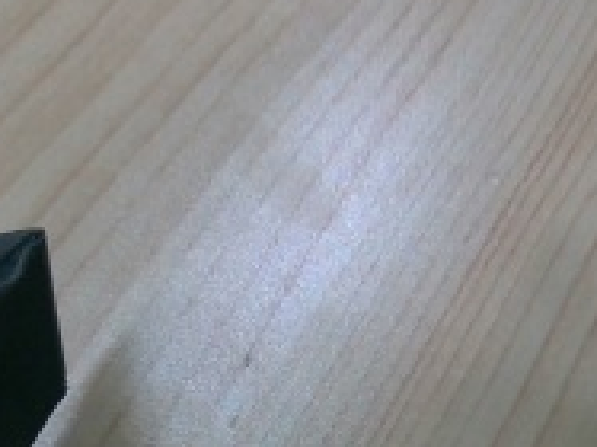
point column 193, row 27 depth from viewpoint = 145 mm.
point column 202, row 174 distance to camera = 129 mm.
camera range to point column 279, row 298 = 118 mm.
